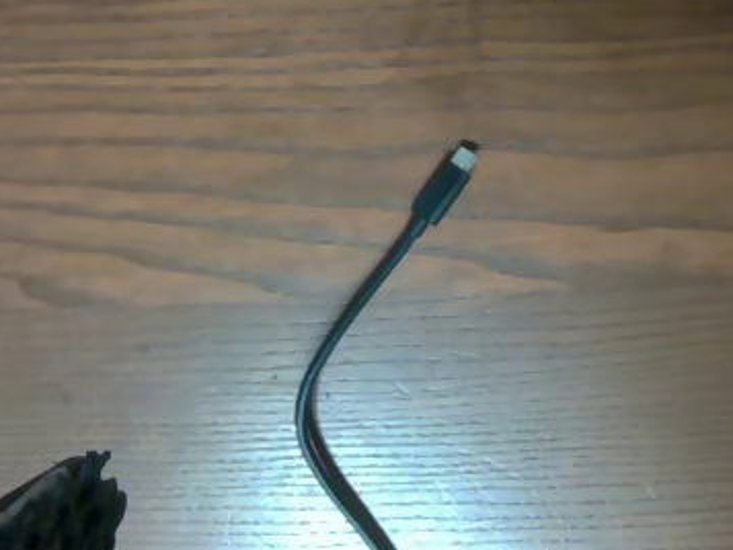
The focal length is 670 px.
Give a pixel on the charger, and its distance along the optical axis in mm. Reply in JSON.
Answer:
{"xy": [382, 282], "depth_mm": 246}

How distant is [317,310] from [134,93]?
106 millimetres

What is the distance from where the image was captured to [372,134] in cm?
24.2

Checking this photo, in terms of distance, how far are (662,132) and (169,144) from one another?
0.18 metres

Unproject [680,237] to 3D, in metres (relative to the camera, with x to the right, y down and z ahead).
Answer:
(0.113, -0.014, 0.231)

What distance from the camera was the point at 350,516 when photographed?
261 millimetres

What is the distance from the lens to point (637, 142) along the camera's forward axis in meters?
0.23

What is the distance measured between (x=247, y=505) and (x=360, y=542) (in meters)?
0.05

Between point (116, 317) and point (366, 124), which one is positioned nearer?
point (366, 124)

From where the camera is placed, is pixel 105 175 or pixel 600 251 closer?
pixel 600 251

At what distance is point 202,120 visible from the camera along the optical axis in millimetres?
250

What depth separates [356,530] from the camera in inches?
10.29

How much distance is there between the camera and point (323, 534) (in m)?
0.26

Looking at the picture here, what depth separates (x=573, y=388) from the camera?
0.24 metres

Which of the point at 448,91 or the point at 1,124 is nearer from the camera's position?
the point at 448,91

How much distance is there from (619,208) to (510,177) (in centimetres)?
4.1

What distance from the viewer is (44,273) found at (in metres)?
0.27

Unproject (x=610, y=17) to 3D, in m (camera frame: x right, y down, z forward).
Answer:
(0.086, -0.091, 0.226)
